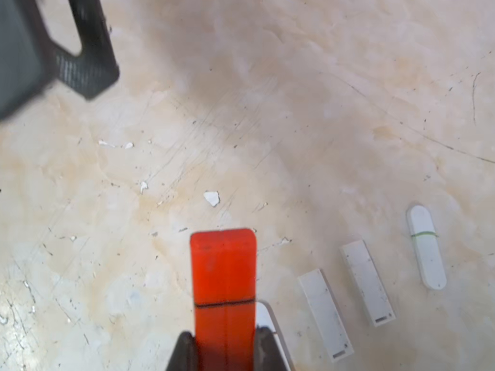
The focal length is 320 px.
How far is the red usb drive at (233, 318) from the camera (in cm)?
8.7
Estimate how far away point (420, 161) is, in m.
0.287
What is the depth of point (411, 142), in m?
0.294
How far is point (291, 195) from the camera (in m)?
0.266
